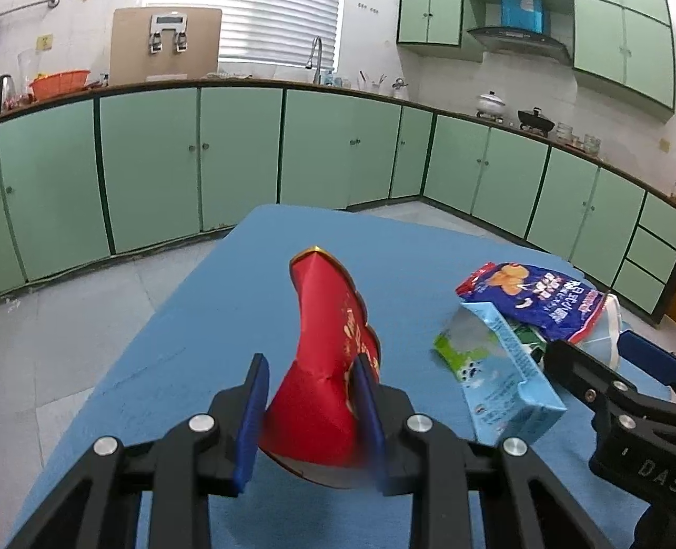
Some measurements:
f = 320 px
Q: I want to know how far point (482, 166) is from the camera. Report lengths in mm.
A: 2069 mm
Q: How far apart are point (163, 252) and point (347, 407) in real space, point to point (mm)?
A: 1515 mm
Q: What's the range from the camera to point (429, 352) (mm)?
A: 249 mm
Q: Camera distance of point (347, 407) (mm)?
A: 96 mm
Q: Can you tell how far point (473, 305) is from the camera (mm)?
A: 232 mm
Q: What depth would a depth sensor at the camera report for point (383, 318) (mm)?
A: 283 mm
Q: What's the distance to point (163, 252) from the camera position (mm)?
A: 1362 mm
